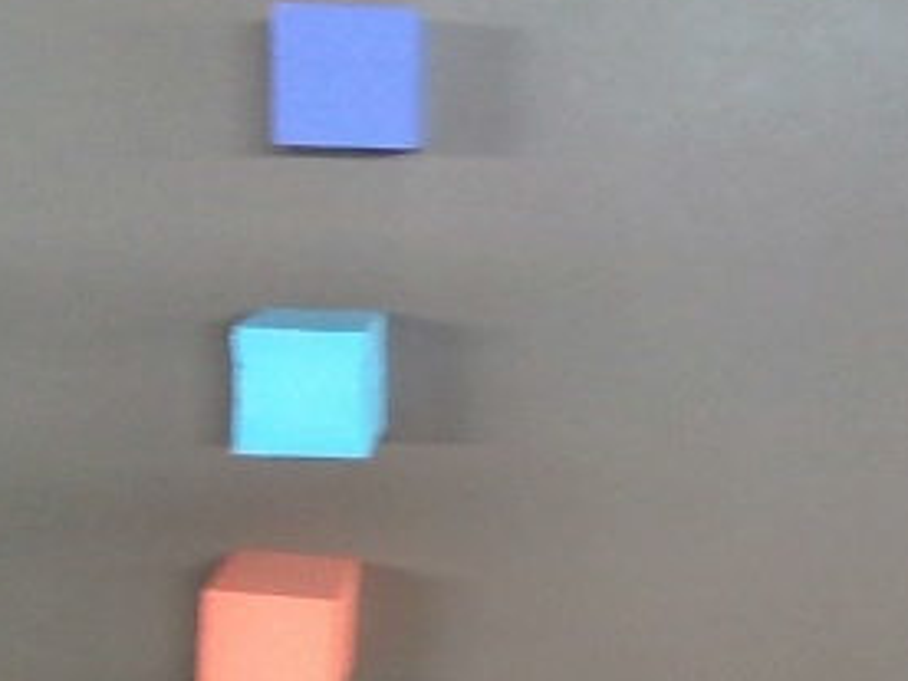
Input: A scan reads the image's pixels row by row starting from the top. Which does it reach first, the blue block at pixel x=347, y=60 or the orange block at pixel x=274, y=610? Answer in JSON.
Output: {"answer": "the blue block"}
Input: If I push the orange block at pixel x=274, y=610 from its left side, will it move toward the centre or away from the centre of the photo? Answer in JSON.
Output: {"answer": "toward the centre"}
Input: If you convert top-origin pixel y to y-up coordinates using y' = height - y, which has the smaller y', the orange block at pixel x=274, y=610 or the blue block at pixel x=347, y=60? Answer in JSON.
Output: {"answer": "the orange block"}
